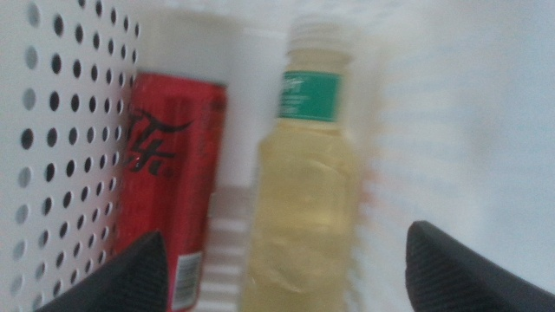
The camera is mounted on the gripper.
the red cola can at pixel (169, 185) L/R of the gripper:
left
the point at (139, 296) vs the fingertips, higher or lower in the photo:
lower
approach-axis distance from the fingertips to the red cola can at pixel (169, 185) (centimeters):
10.9
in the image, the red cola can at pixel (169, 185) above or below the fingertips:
above
